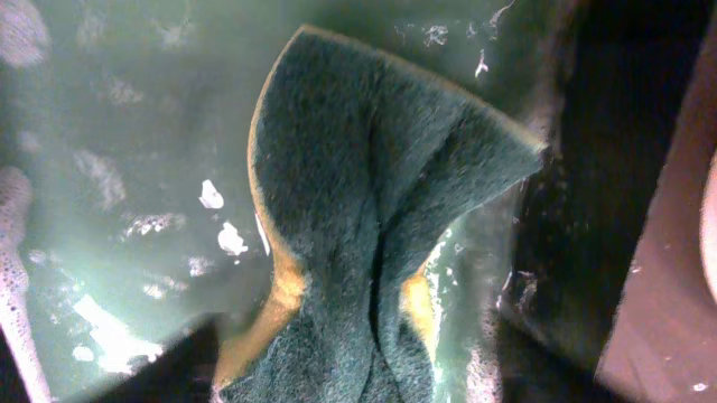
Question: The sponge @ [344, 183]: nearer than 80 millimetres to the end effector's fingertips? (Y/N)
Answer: Y

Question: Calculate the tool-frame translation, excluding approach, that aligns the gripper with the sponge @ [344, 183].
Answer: left 3 millimetres and up 37 millimetres

